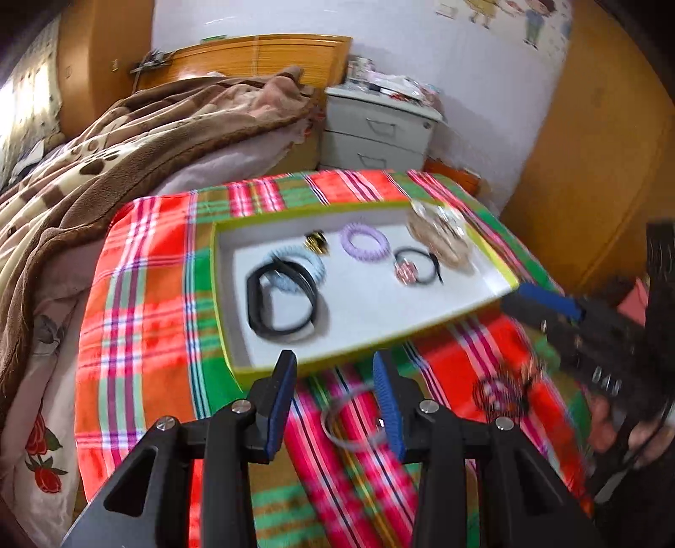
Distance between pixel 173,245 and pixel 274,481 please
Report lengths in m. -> 0.231 m
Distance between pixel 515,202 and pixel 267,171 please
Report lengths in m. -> 1.262 m
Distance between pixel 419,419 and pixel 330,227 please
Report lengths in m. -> 0.226 m
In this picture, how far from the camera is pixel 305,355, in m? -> 0.180 m
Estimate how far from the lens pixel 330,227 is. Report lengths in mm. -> 269 mm
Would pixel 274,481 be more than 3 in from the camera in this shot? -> Yes
